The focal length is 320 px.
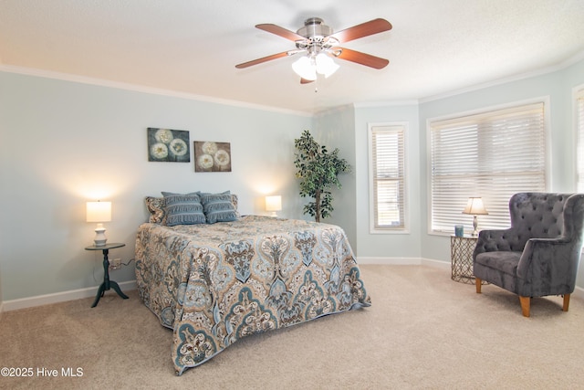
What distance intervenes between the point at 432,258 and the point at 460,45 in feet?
9.60

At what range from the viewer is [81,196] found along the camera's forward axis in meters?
3.64

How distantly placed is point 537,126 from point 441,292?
88.3 inches

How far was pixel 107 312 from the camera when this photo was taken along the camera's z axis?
319 centimetres

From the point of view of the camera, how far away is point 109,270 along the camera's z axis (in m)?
3.82

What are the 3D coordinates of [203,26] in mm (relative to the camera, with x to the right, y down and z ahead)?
(-701, -1330, 2557)

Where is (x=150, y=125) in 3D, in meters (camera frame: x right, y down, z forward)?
(-1.79, -0.87, 4.09)

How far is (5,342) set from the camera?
256 centimetres

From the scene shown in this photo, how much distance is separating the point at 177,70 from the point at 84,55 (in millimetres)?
848

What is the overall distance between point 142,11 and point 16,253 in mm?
2784

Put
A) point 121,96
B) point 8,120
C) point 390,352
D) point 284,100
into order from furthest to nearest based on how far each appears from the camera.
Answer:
point 284,100, point 121,96, point 8,120, point 390,352

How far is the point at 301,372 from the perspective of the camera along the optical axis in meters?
2.10

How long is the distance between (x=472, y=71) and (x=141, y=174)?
4.09 m

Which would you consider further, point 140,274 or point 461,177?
point 461,177

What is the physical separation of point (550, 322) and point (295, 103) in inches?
157

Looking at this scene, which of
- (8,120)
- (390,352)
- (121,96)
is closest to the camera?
(390,352)

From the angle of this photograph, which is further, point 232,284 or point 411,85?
point 411,85

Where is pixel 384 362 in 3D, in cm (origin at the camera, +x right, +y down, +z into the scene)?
(62, 113, 219)

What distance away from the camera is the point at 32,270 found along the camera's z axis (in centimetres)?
340

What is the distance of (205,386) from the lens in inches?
77.4

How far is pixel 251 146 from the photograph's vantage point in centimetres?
499

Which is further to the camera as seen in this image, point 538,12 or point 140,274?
point 140,274

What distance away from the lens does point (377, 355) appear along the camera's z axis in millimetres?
2271
